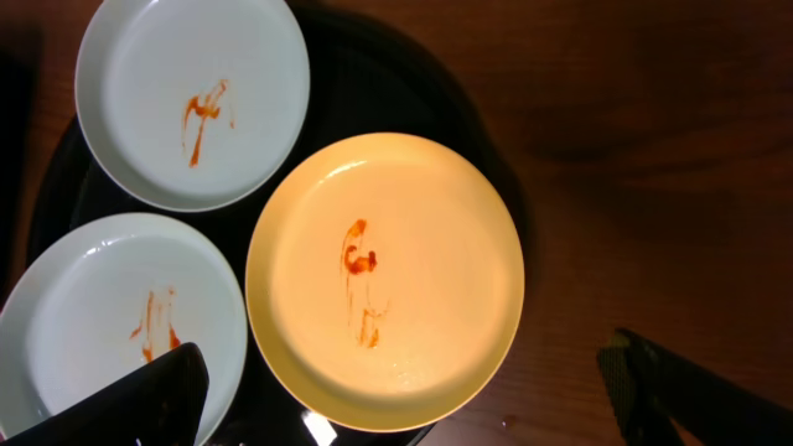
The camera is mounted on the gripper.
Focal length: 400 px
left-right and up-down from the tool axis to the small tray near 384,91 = left by 0.3 inches, up by 1.4 inches
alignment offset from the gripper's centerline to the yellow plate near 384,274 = left by 0.3 inches, down by 2.8 inches
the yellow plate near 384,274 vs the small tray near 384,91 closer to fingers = yellow plate
